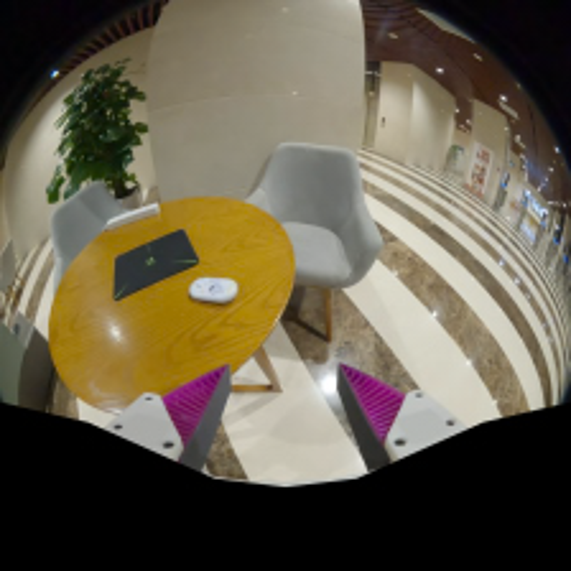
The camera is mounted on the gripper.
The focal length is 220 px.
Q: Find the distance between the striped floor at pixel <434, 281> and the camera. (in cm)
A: 182.9
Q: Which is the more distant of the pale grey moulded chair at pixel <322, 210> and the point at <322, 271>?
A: pale grey moulded chair at pixel <322, 210>
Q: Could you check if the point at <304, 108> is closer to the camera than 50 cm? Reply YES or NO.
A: NO
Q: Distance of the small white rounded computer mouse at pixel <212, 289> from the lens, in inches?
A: 17.5
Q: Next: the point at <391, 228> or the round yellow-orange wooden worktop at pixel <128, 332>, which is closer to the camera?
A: round yellow-orange wooden worktop at pixel <128, 332>
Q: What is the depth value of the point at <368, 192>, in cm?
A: 319.6
